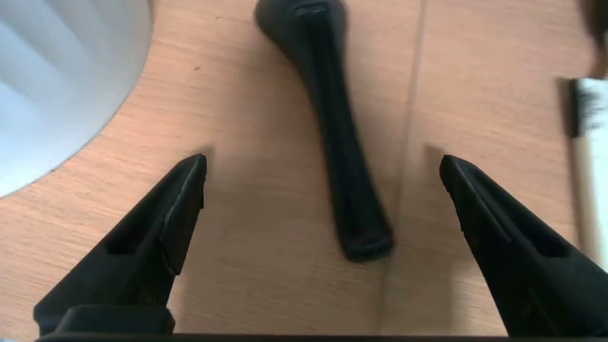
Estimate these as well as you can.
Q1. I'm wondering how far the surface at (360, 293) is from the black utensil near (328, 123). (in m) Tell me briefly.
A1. 0.079 m

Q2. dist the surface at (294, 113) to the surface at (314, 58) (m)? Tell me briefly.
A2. About 0.029 m apart.

